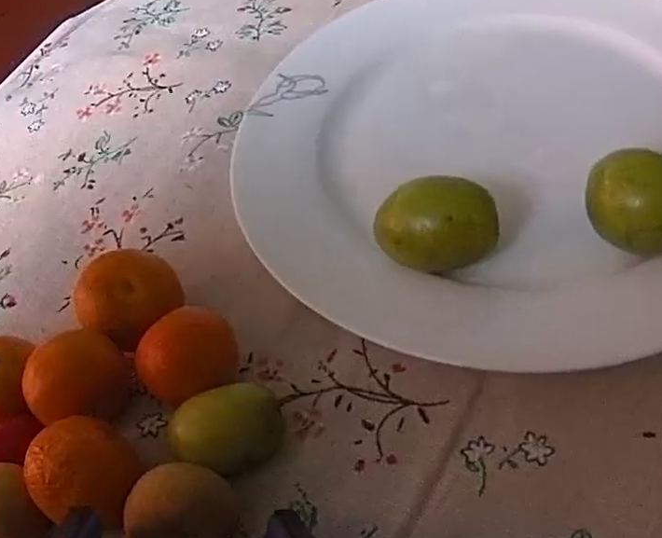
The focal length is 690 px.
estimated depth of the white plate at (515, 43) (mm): 271
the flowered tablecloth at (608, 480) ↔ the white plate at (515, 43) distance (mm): 182
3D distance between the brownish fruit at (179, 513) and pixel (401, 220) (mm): 99
